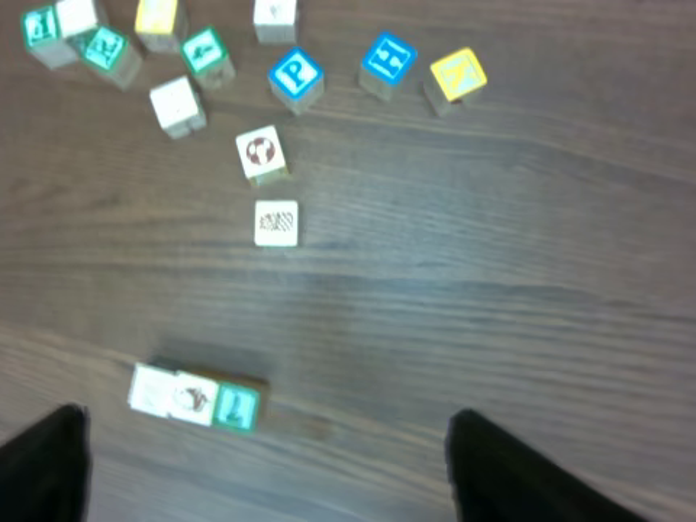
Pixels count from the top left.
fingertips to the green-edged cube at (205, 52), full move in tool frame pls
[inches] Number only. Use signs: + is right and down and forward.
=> (-2.3, -2.6, 12.1)
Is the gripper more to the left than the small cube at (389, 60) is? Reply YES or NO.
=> YES
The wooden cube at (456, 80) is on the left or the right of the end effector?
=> right
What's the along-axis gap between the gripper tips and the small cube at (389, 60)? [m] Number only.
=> 0.287
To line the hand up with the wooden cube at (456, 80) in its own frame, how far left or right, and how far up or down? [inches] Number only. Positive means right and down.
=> (4.7, -1.9)
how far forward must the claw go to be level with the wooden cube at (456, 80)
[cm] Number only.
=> 27.4
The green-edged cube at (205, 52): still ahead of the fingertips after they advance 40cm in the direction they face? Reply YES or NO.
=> NO
